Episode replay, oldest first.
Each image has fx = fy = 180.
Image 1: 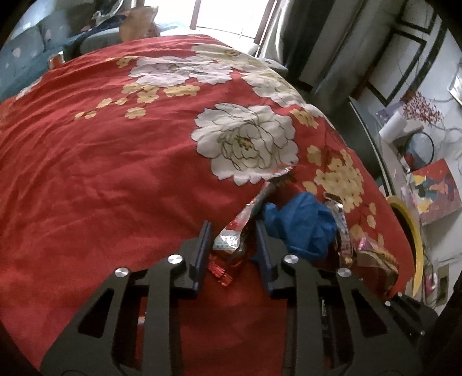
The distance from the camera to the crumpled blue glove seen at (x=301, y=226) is 10.5 cm.
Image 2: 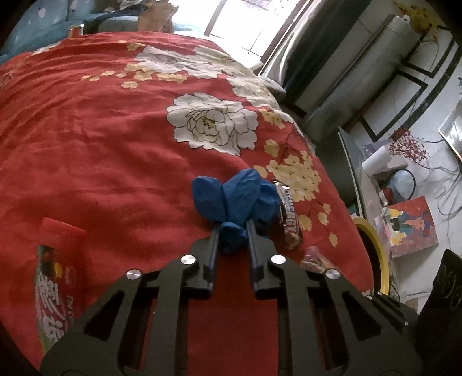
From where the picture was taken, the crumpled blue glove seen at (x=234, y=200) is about 11.8 cm away.
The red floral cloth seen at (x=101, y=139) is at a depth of 11.9 cm.
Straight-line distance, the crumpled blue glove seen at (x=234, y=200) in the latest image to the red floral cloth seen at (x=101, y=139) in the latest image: 12.3 cm.
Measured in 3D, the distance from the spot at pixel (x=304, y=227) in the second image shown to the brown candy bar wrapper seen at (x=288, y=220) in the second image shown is 4.0 cm.
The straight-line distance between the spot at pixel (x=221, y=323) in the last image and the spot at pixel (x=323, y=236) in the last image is 13.5 cm.
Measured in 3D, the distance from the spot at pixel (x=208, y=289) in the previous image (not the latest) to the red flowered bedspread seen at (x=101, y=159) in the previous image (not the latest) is 12.7 cm.
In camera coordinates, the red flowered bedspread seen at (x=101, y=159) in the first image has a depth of 11.7 cm.
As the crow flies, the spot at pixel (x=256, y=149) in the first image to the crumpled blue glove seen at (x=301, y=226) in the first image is 8.4 cm.
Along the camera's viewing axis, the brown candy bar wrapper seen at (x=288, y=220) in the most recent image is 13.8 cm out.
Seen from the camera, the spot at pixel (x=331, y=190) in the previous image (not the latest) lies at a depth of 16.1 cm.
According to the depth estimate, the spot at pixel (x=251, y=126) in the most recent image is 20.5 cm from the camera.
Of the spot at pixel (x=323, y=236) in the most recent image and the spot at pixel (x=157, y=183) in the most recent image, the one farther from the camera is the spot at pixel (x=323, y=236) in the most recent image.
